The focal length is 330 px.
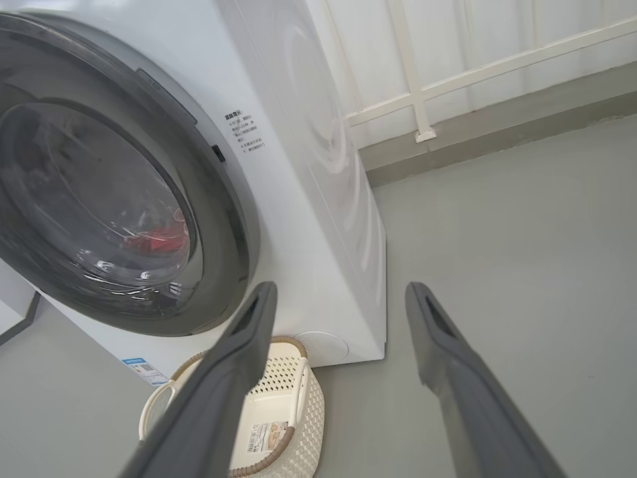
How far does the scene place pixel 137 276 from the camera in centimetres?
57.1

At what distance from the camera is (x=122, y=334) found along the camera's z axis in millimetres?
664

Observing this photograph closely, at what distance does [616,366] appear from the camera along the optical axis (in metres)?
0.429

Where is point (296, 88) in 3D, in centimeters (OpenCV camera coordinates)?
(-3.1, -21.2, 45.6)

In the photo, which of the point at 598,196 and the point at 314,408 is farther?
the point at 598,196

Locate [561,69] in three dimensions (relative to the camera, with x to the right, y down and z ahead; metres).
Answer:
(0.763, -0.534, 0.963)

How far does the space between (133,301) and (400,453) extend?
486 mm

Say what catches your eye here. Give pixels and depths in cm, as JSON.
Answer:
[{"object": "low grey kerb", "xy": [537, 127], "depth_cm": 93.8}]

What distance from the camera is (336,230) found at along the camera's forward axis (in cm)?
47.7

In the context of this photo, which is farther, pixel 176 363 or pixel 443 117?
pixel 443 117

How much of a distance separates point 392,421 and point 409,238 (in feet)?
1.551

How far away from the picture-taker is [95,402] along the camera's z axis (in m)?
0.892

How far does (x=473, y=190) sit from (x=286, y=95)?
687 mm

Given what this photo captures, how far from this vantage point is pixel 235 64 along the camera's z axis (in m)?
0.326

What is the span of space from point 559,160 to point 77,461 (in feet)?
4.672

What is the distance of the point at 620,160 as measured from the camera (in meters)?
0.741

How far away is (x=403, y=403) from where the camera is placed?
1.727 feet

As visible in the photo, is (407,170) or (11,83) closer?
(11,83)
